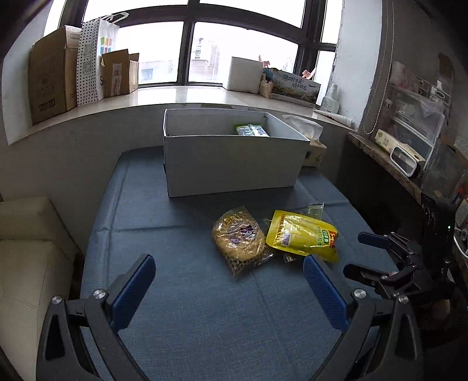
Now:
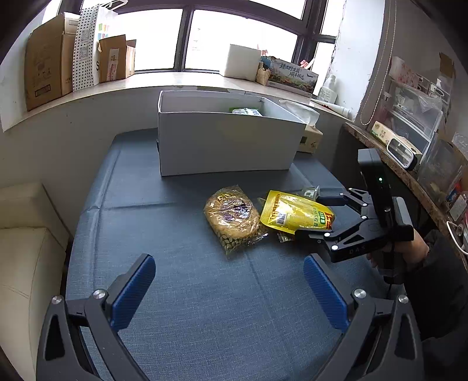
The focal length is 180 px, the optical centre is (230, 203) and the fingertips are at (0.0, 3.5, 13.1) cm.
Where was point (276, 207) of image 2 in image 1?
[281, 227]
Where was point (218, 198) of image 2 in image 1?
[225, 220]
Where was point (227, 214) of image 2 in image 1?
[234, 237]
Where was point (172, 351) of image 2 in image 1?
[183, 365]
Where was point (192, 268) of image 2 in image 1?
[201, 288]
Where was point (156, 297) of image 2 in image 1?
[167, 316]
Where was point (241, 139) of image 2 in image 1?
[246, 160]
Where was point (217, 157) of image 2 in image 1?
[223, 179]
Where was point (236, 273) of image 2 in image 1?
[243, 292]
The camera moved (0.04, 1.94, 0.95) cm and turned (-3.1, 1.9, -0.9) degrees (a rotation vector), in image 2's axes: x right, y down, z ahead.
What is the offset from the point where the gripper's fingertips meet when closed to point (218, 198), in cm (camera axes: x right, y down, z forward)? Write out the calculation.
Match in image 1: (225, 220)
Lens distortion: too large to triangulate
Estimated depth ~ 26.3 cm
Right of the camera = (x - centre x) * depth / focal length = (218 - 230) * 26.3 / 180 = -1.8 cm
Down from the camera = (y - centre y) * depth / focal length = (198 - 203) * 26.3 / 180 = -0.7 cm
From the fingertips = (right, down, depth) - fingertips = (-1.8, -0.7, 26.3) - (0.0, 3.5, 13.1) = (-1.8, -4.2, 13.2) cm
Between the fingers? no
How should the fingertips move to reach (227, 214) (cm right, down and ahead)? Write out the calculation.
Match in image 1: (234, 237)
Lens distortion: small
With the camera's turn undone = (234, 237) rotated by (3.1, -1.9, 0.9) degrees = (228, 227)
Parallax in y = 227 - 214 = 13 px
Pixels from centre = 227 - 203 = 24 px
Depth = (focal length * move down - pixels from centre * move ahead) / parallax = (180 * 1.94 - 24 * 0.95) / 13 = (349.2 - 22.8) / 13 = 326.4 / 13 = 25.1 cm
Right of the camera = (x - centre x) * depth / focal length = (227 - 230) * 25.1 / 180 = -0.4 cm
Down from the camera = (y - centre y) * depth / focal length = (214 - 203) * 25.1 / 180 = 1.5 cm
From the fingertips = (right, down, depth) - fingertips = (-0.4, 1.5, 25.1) - (0.0, 3.5, 13.1) = (-0.4, -2.0, 12.0) cm
Between the fingers? no
